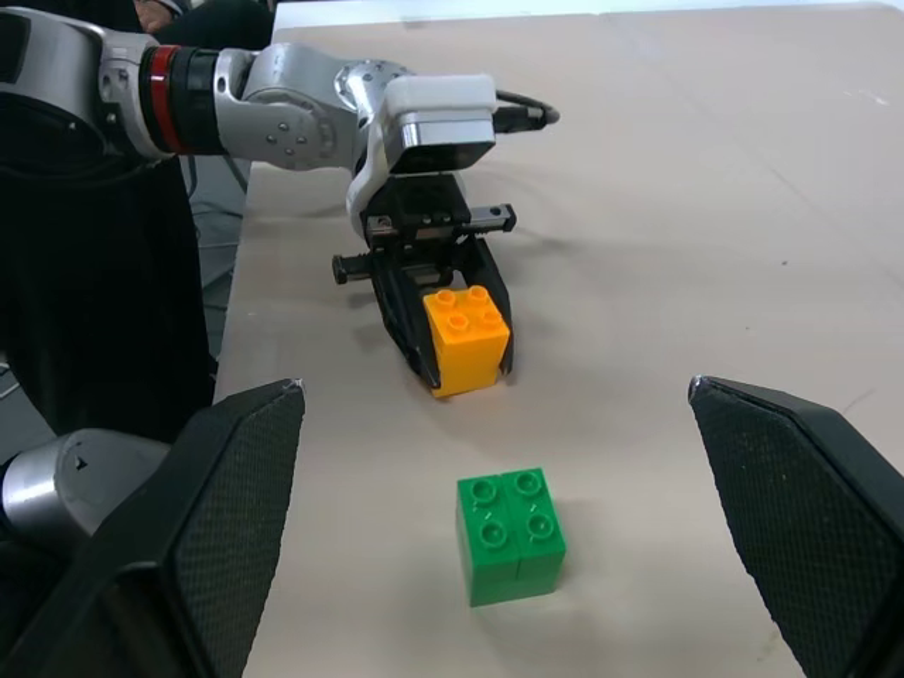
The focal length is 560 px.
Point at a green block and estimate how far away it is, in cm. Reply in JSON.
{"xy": [512, 534], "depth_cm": 18.1}
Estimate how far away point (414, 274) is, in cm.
28.4
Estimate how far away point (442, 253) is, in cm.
28.7
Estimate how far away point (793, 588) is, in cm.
7.3
